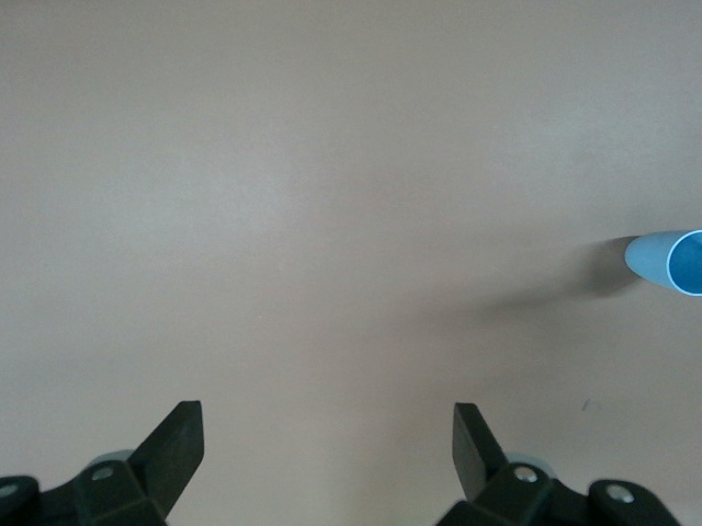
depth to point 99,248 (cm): 61.6
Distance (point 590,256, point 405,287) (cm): 26.5
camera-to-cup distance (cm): 49.5
